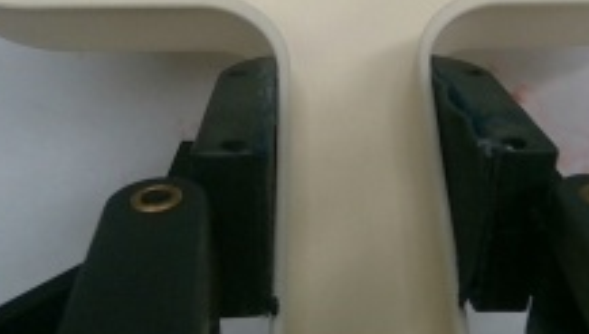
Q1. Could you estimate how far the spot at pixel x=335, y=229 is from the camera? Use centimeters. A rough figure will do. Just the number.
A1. 10

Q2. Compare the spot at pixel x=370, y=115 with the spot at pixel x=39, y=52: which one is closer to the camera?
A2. spot at pixel x=370, y=115

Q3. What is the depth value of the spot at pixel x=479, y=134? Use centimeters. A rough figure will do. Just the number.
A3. 8

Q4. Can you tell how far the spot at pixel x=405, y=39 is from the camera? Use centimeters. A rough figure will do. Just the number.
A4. 11

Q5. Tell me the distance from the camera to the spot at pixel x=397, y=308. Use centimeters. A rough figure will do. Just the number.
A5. 9

